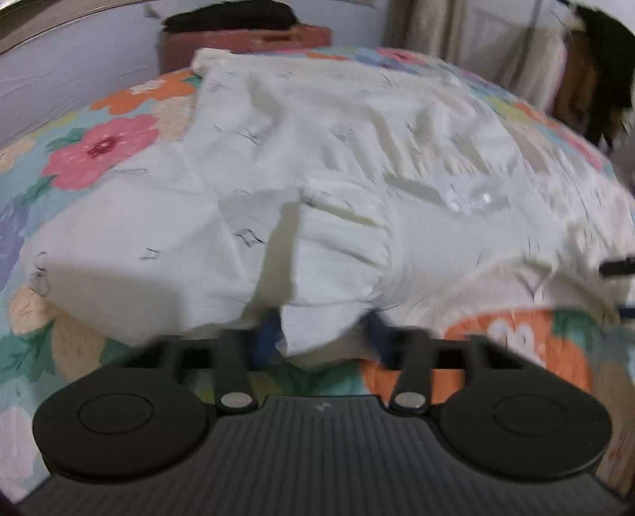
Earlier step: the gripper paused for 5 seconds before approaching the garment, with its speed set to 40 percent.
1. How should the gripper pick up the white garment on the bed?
Pinch a fold gently and lift slowly
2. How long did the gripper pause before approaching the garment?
The gripper paused for 5 seconds.
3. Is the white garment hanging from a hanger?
No, it is lying on the flowery bedding.
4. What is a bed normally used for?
Sleeping or resting
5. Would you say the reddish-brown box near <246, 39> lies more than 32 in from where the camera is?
no
